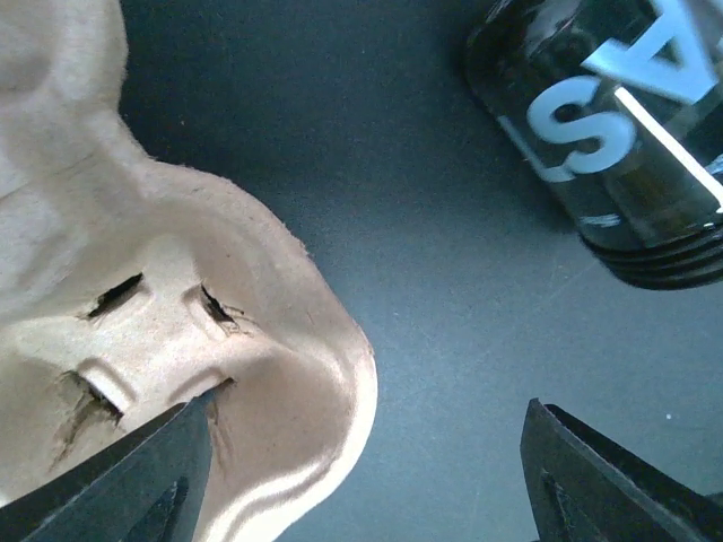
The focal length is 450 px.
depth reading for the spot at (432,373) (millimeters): 201
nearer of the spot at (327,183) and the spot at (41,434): spot at (41,434)
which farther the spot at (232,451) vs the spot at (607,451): spot at (232,451)
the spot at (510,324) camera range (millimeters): 210
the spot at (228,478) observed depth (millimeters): 127
